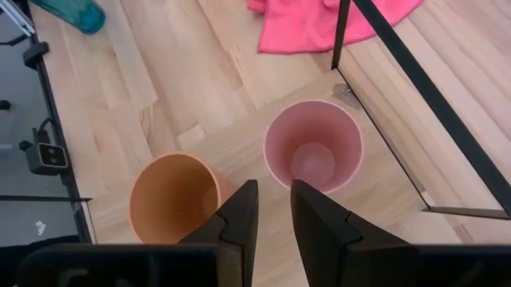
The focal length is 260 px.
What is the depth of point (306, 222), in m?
0.085
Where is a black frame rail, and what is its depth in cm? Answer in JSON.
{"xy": [493, 179], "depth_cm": 15.1}
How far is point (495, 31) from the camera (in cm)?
34.6
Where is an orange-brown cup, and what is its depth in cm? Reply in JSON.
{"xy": [181, 190], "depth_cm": 28.3}
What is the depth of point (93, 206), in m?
0.374
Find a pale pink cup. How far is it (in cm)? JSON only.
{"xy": [313, 140], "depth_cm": 31.1}
